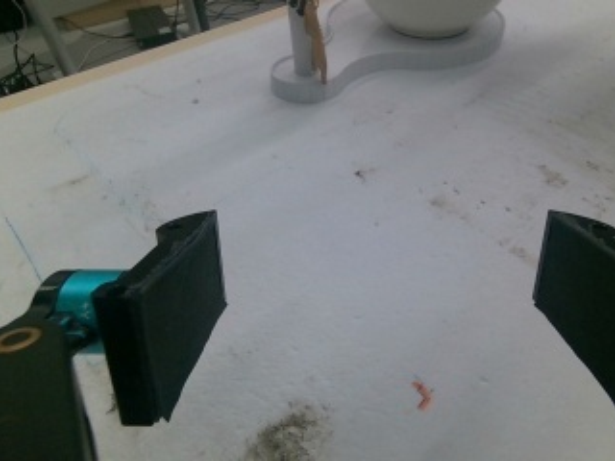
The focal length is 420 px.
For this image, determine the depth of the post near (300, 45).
0.307 metres
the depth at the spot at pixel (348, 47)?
0.354 metres
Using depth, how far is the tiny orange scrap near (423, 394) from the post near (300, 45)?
0.254 metres
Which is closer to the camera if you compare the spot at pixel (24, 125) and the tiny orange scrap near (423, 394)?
The tiny orange scrap near (423, 394)
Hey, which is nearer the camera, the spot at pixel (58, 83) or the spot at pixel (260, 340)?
The spot at pixel (260, 340)
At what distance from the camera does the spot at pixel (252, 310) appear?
0.194 metres
